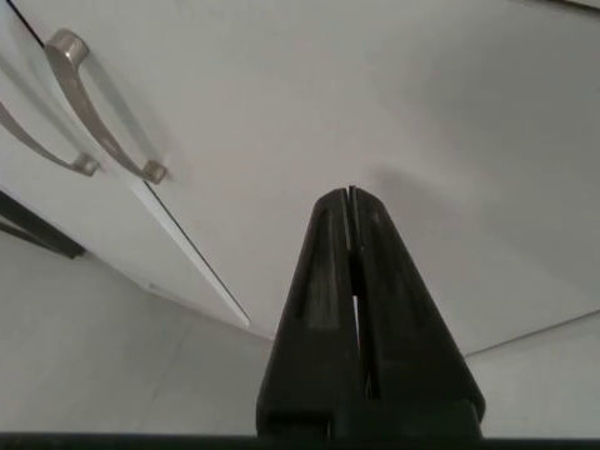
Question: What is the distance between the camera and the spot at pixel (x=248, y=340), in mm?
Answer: 931 mm

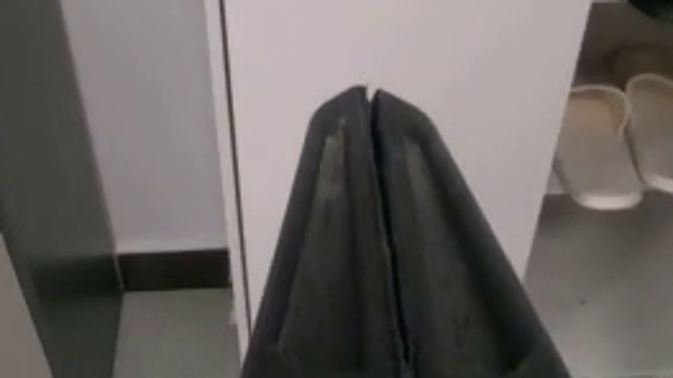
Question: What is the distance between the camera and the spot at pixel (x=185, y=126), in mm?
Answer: 891 mm

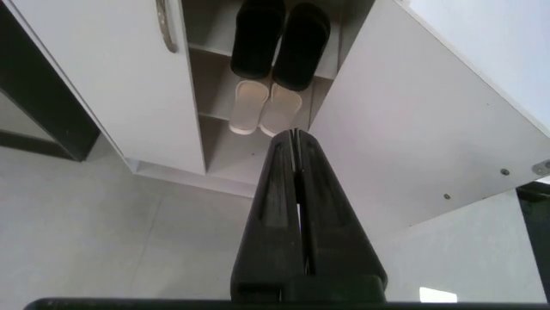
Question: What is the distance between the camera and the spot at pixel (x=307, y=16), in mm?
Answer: 533 mm

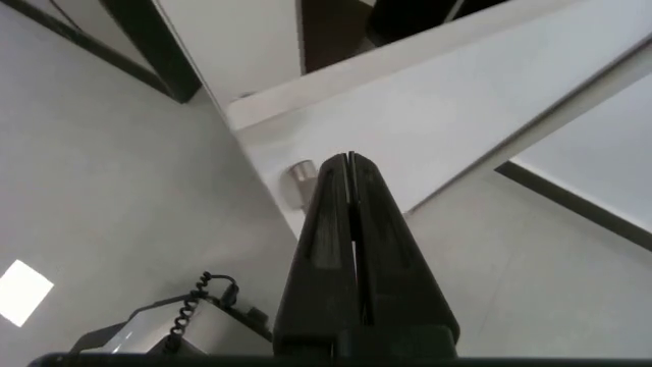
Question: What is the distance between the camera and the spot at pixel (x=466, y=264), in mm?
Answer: 1022 mm

